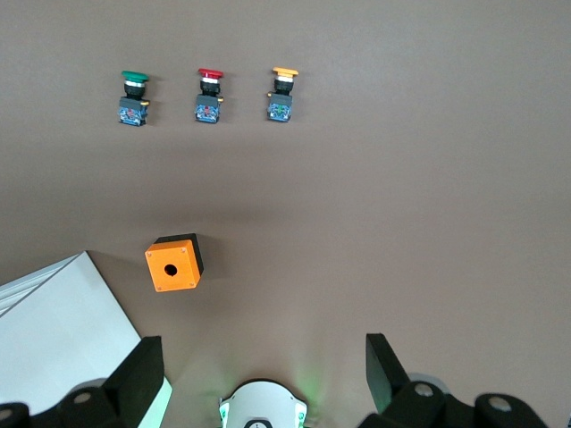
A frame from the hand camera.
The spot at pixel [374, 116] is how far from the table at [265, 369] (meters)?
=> 0.544
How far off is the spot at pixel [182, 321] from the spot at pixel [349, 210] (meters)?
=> 0.393
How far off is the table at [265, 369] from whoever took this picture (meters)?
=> 0.722
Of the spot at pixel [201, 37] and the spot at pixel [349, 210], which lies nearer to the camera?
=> spot at pixel [201, 37]
